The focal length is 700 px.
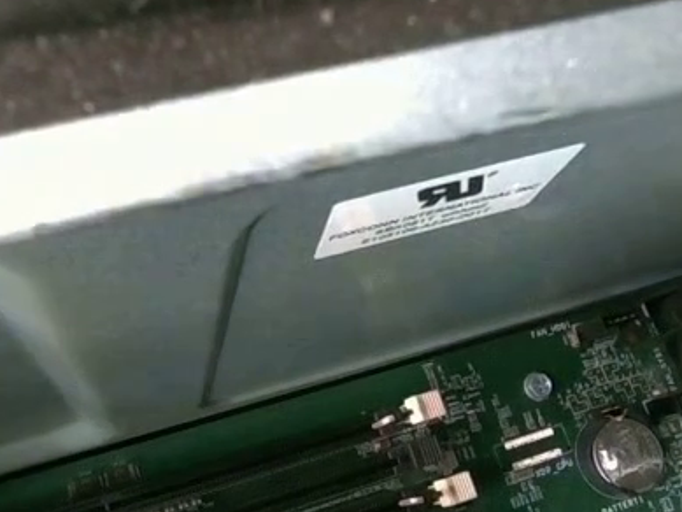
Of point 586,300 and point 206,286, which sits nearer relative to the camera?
point 206,286

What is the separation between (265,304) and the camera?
0.101 m

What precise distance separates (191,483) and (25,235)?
0.482 feet

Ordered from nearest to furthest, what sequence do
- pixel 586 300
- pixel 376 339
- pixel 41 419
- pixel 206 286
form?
pixel 206 286 → pixel 41 419 → pixel 376 339 → pixel 586 300

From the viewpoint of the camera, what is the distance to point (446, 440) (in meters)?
0.184

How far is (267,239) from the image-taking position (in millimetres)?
79

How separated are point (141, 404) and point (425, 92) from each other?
4.59 inches

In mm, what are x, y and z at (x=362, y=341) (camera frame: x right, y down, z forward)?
(4, 19, 152)

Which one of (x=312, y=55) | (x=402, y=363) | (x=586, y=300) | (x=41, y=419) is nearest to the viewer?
(x=312, y=55)

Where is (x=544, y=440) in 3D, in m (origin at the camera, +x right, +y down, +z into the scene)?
(0.055, 0.051, 0.192)

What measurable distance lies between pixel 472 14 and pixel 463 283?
0.095 metres

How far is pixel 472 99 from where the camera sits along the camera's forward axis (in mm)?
38

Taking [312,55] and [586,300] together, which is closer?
[312,55]

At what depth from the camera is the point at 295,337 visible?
128 millimetres

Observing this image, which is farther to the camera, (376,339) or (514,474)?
(514,474)

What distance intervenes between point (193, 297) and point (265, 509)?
9.5cm

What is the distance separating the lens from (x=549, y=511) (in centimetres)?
18.4

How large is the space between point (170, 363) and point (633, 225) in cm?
8.8

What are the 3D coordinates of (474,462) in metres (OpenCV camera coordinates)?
(0.035, 0.055, 0.185)

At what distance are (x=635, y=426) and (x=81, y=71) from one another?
19.2cm

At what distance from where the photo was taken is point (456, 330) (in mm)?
182

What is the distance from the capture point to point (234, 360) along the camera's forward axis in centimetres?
12.9

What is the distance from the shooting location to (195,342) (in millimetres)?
109
